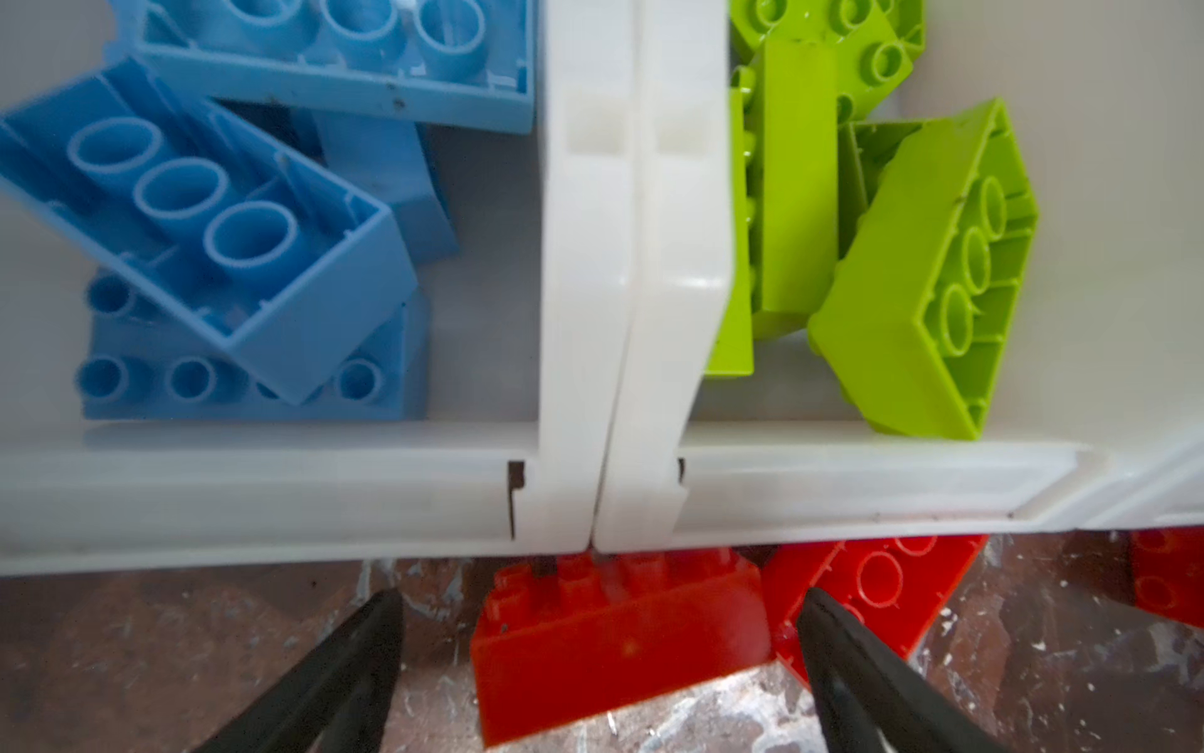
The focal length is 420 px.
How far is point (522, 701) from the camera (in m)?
0.08
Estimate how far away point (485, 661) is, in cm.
8.5
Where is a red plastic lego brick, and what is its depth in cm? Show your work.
Location: (599, 636)
Endpoints: (473, 664), (761, 579)
Apparent span = sqrt((761 - 473)^2 + (664 - 579)^2) = 300 px
Real span ≈ 6.3 cm
Depth = focal length * real span / apparent span = 420 * 6.3 / 300 = 8.8 cm
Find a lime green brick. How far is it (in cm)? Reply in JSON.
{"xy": [909, 325], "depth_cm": 7.0}
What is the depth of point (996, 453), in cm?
8.9
